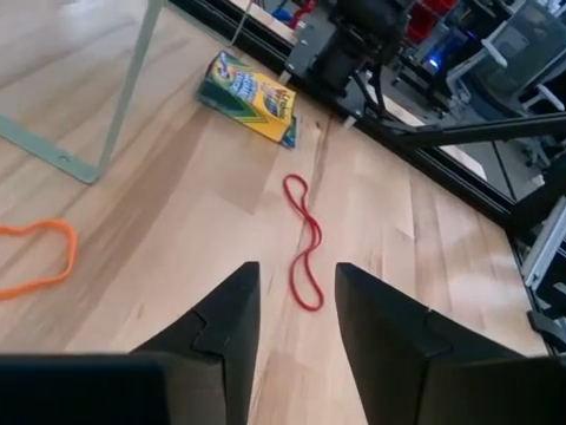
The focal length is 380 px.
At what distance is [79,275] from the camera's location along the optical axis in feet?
0.710

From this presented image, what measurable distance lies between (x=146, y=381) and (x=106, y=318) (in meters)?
0.202

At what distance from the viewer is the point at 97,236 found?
0.778 ft

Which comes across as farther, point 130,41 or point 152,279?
point 130,41

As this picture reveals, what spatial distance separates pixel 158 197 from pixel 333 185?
0.663ft

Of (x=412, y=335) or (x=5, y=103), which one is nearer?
(x=412, y=335)

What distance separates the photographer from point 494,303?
0.451 meters

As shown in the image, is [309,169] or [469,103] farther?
[469,103]

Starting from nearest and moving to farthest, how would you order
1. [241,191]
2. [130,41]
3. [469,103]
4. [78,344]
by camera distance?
[78,344] < [241,191] < [130,41] < [469,103]

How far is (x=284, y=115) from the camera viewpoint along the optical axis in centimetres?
41.2

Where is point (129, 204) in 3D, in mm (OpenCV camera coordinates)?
(-109, -5, 265)

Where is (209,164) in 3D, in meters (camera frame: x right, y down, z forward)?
(-0.066, -0.042, 0.336)

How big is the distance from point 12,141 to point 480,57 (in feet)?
10.566

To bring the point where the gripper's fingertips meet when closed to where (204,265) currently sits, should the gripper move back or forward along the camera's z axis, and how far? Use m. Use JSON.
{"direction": "forward", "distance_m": 0.159}

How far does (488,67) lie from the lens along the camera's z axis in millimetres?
2814

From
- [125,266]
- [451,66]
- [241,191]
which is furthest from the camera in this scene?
[451,66]

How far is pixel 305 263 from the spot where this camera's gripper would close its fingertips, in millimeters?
216

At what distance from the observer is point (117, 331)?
0.209 m

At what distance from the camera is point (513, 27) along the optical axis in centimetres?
301.4

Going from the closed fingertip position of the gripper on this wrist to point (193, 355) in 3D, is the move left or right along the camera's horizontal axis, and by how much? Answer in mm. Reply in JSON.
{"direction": "left", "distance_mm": 19}

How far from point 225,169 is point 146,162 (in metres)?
0.072

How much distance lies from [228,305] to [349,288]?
1.17 inches

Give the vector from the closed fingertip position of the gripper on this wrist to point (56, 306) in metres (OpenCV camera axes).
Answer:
(-0.128, 0.031, 0.090)

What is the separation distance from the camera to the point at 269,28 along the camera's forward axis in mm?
550

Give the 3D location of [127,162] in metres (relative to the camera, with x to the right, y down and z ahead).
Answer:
(-0.119, -0.038, 0.288)

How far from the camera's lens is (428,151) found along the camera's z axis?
0.586 m

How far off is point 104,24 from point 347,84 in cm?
30.5
